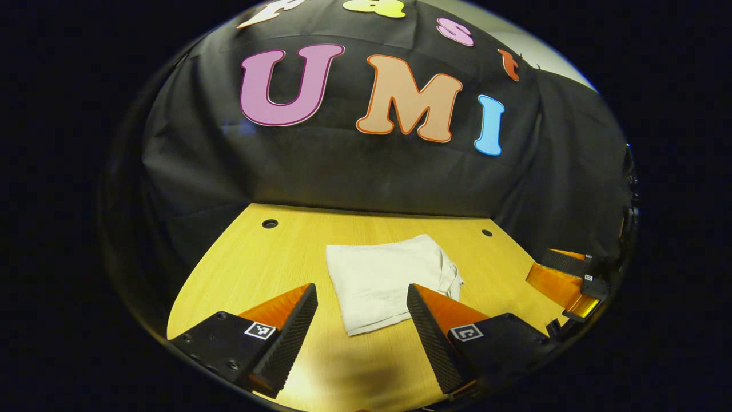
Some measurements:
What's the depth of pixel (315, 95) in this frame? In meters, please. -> 0.383 m.
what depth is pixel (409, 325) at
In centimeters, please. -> 29.4 cm.
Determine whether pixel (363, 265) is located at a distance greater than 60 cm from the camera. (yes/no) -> No.
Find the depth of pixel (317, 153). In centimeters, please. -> 49.3 cm.
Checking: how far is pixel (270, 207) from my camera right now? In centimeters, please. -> 61.8 cm.
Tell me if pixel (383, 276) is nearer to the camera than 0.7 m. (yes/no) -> Yes.
